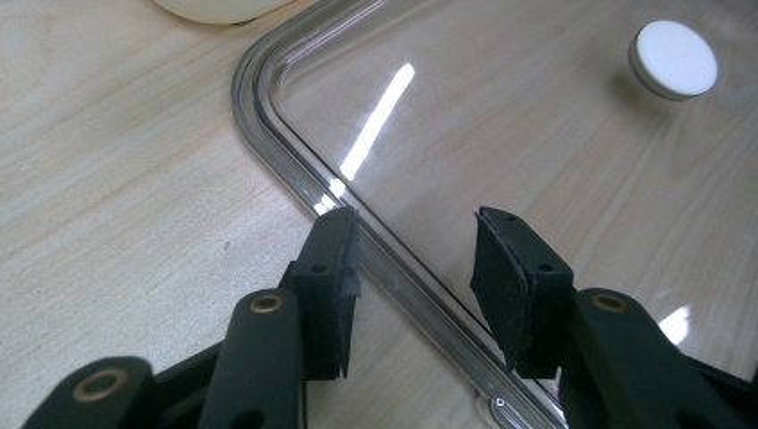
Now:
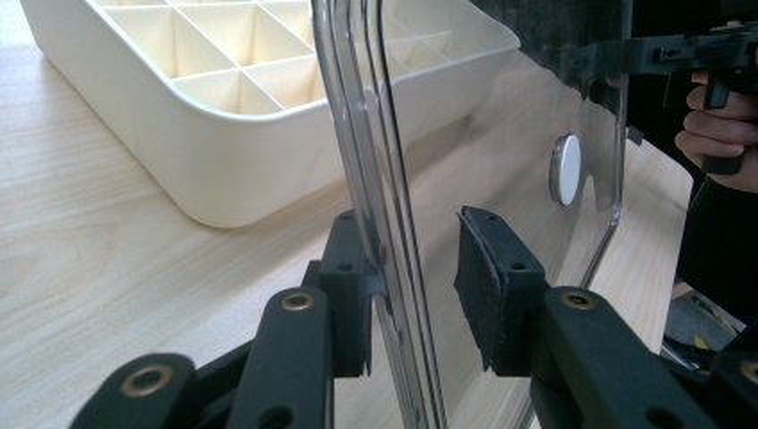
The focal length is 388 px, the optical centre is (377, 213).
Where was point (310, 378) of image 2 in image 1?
on the gripper
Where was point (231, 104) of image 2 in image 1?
out of view
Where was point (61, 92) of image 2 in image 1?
out of view
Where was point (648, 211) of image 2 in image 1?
out of view
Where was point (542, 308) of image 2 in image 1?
on the gripper
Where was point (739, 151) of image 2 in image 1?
out of view
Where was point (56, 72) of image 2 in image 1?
out of view
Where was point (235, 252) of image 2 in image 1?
[233, 60]
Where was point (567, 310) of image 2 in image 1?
on the gripper
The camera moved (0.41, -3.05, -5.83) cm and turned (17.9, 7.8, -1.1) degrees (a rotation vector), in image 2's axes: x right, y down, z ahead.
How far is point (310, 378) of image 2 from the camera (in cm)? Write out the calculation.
Match in image 1: it moves with the camera, so can't triangulate
Depth by eye ≈ 5.2 cm
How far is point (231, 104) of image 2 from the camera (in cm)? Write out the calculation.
Match in image 1: out of view, so can't triangulate
Depth by eye ≈ 21.0 cm
